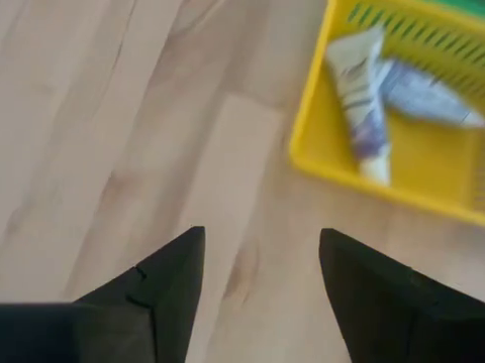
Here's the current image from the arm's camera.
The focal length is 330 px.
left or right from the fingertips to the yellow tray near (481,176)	Right
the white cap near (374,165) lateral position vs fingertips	Right 7.5 centimetres
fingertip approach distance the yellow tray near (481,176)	11.5 centimetres
